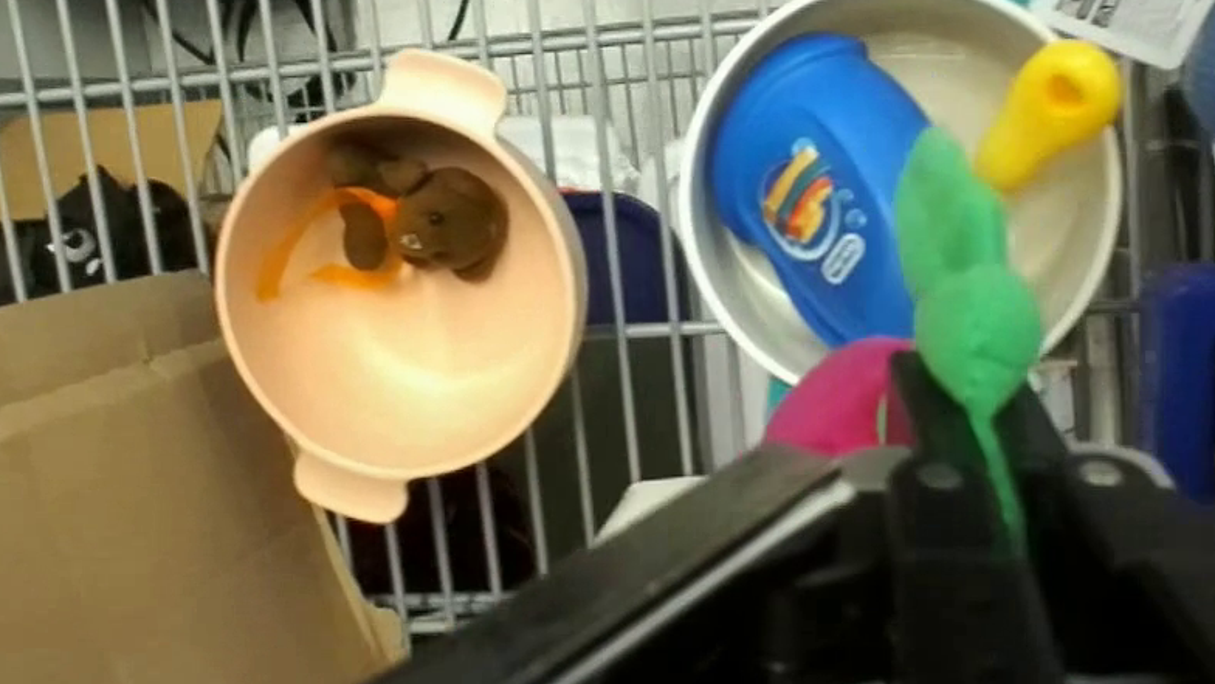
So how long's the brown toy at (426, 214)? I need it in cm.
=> The longest measurement of the brown toy at (426, 214) is around 5.5 centimetres.
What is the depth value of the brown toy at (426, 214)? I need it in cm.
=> The brown toy at (426, 214) sits 36.8 centimetres from the camera.
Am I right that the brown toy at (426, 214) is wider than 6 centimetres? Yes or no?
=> No
